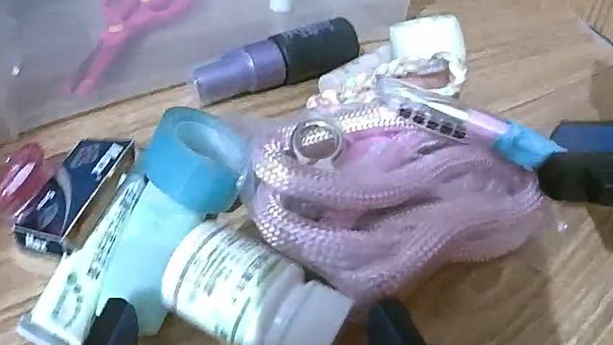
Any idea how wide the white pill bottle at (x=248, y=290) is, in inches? 1.1
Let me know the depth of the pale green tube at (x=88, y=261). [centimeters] 13.3
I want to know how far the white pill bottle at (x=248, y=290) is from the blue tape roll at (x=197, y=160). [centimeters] 4.7
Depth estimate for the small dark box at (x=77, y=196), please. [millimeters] 140
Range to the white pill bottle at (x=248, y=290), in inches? 4.4
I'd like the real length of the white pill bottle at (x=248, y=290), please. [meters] 0.049
